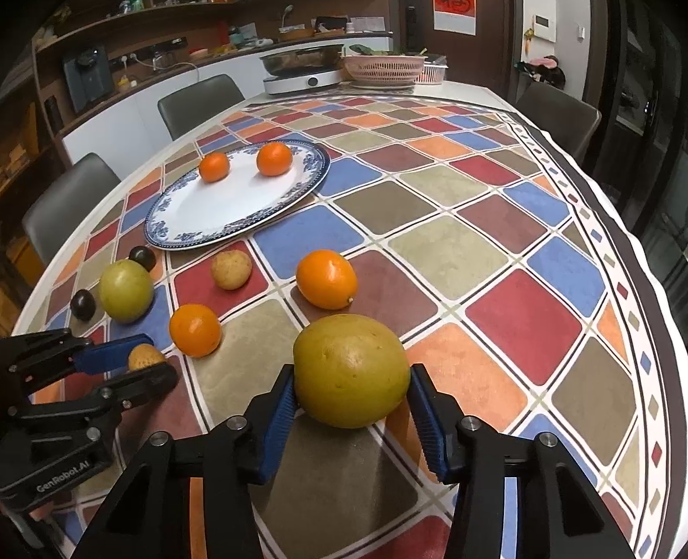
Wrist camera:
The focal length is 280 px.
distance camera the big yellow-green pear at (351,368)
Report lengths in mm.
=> Roughly 92 millimetres.
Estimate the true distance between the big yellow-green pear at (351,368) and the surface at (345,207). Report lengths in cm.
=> 16.8 centimetres or so.
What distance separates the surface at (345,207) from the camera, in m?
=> That's 0.232 metres.
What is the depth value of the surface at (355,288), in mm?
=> Depth: 151 millimetres.
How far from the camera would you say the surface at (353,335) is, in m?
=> 0.099 metres from the camera.
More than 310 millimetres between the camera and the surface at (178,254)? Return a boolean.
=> false
